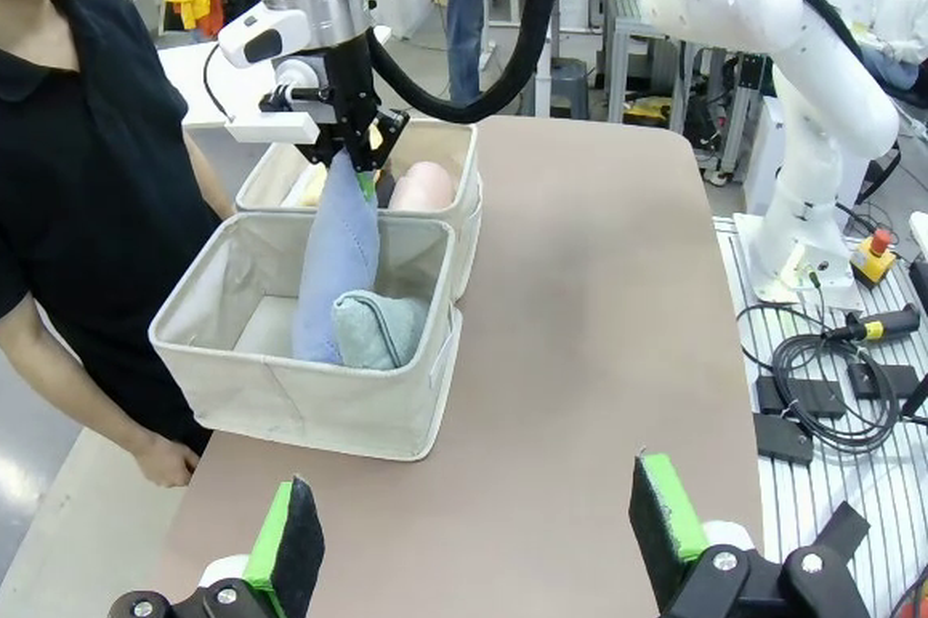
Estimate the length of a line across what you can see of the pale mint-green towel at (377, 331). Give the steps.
Actual size ≈ 6.5 cm
Opposite edges: (374, 369), (381, 296)
Size in the image = √((381 - 374)² + (369 - 296)²) = 73 px
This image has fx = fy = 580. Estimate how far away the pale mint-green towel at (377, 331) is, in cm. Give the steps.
Depth = focal length · actual size / size in the image = 580 · 6.5 / 73 = 51.6 cm
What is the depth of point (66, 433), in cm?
170.3
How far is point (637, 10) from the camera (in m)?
1.969
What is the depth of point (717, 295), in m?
0.694
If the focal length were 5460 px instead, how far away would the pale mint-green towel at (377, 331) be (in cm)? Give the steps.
Depth = focal length · actual size / size in the image = 5460 · 6.5 / 73 = 486.2 cm
